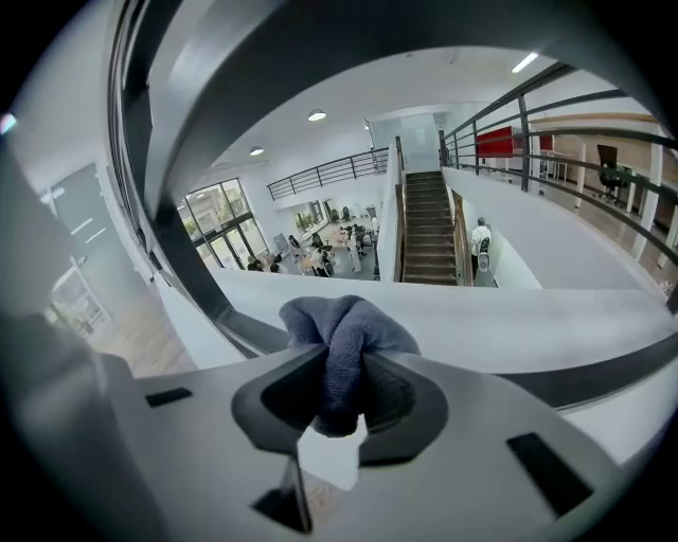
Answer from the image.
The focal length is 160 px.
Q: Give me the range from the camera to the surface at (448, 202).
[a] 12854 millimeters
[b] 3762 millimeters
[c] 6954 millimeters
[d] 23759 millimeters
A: [b] 3762 millimeters
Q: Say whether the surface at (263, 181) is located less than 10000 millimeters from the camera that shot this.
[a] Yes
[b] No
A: [a] Yes
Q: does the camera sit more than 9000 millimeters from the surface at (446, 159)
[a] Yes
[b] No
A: [b] No
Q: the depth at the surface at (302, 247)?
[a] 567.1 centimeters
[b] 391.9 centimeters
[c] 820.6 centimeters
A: [a] 567.1 centimeters
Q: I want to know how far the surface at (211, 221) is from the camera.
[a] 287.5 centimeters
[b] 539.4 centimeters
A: [b] 539.4 centimeters
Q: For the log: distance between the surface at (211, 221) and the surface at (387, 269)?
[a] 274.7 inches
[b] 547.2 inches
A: [a] 274.7 inches
